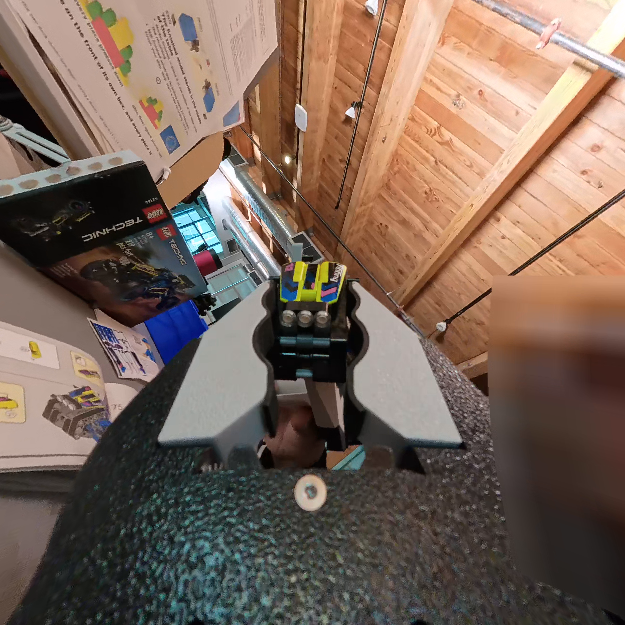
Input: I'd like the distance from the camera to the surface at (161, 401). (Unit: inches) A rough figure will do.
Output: Around 3 inches
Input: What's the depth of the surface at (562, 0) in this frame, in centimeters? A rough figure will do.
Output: Around 157 centimeters
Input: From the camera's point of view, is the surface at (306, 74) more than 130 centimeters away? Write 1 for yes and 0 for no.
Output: 1
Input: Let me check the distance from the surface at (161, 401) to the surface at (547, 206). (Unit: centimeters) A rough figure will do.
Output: Around 295 centimeters
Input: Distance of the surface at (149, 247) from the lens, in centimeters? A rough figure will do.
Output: Around 33 centimeters
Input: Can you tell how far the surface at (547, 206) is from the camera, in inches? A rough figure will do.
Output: Around 83 inches
